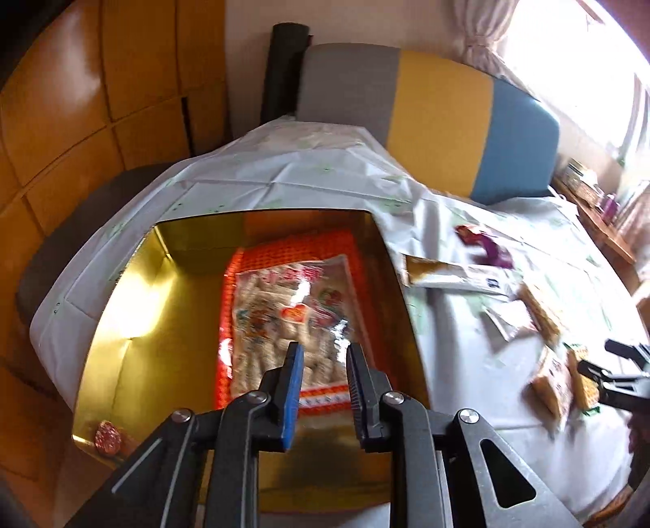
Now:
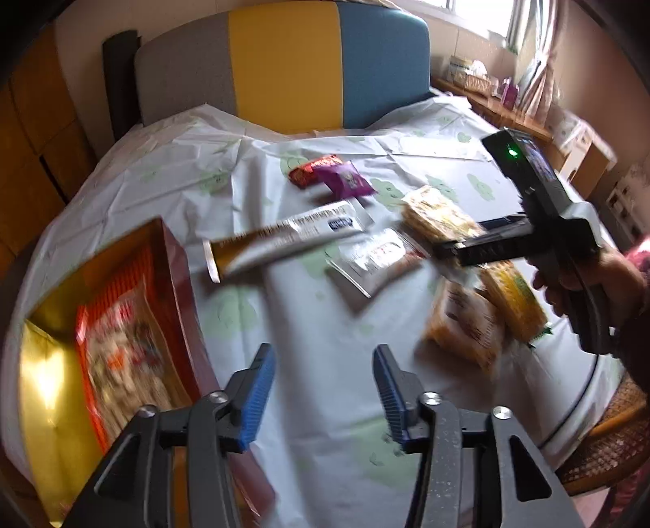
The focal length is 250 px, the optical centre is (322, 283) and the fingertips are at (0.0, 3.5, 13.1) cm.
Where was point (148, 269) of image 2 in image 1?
[350, 250]
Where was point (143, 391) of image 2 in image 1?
[321, 351]
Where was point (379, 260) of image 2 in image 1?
[515, 321]
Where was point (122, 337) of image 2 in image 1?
[305, 296]
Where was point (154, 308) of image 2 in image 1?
[356, 285]
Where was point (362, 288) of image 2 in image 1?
[505, 336]
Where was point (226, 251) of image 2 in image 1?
[417, 267]
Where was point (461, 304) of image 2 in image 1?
[556, 368]
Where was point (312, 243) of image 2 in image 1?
[474, 289]
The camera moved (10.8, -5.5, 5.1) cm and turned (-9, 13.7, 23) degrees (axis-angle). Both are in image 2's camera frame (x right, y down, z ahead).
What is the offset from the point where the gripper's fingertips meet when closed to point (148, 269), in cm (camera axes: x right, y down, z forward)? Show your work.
Same point in image 1: (350, 250)
Lens distortion: too large to triangulate
Depth by eye ~ 19.5 cm
Right of the camera ~ -16.5 cm
Down from the camera ~ -1.3 cm
Offset = (right, down, depth) - fingertips = (-16.5, -1.3, 19.5) - (0.0, 3.5, 13.1) = (-16.5, -4.8, 6.4) cm
If I closed now, would that point be between the fingertips? no
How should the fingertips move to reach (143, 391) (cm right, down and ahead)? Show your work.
Same point in image 1: (321, 351)
Lens distortion: too large to triangulate
Depth by eye ~ 14.4 cm
Right of the camera ~ -13.9 cm
Down from the camera ~ 8.4 cm
Offset = (right, down, depth) - fingertips = (-13.9, 8.4, 14.4) - (0.0, 3.5, 13.1) = (-13.9, 4.9, 1.3) cm
If I closed now, would that point be between the fingertips? no
